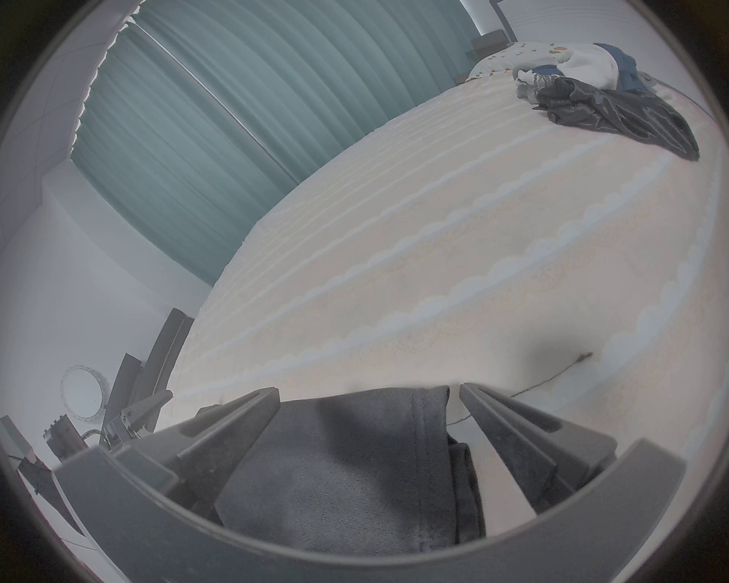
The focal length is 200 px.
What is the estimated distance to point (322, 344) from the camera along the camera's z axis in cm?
16.6

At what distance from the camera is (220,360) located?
0.285 meters

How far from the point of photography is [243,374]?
8.48 inches

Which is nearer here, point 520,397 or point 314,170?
point 520,397

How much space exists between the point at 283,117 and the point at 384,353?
155.1 centimetres

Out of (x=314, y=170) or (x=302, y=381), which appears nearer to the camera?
(x=302, y=381)

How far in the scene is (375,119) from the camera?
1039mm

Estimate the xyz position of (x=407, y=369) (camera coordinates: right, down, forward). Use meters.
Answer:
(0.026, 0.046, 0.112)

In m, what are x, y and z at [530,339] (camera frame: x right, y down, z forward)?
(0.085, 0.024, 0.080)

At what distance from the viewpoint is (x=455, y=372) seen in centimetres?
9.5

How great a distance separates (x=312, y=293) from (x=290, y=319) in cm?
4.0

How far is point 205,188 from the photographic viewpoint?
1194 mm

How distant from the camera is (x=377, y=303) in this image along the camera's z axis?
0.514 feet

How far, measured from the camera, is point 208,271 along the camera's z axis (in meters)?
1.820

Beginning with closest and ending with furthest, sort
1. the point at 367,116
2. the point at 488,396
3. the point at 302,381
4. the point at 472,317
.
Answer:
the point at 488,396 → the point at 472,317 → the point at 302,381 → the point at 367,116

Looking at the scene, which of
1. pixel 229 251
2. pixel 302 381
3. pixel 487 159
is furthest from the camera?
pixel 229 251

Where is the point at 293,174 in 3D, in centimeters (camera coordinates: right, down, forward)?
(-51.8, -86.5, 127.1)

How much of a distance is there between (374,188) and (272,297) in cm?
24.4

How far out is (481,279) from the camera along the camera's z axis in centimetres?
11.5

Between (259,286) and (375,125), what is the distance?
1341mm

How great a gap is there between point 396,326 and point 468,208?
0.125 m

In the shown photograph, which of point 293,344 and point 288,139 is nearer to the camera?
point 293,344

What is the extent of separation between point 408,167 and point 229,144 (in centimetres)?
151.7
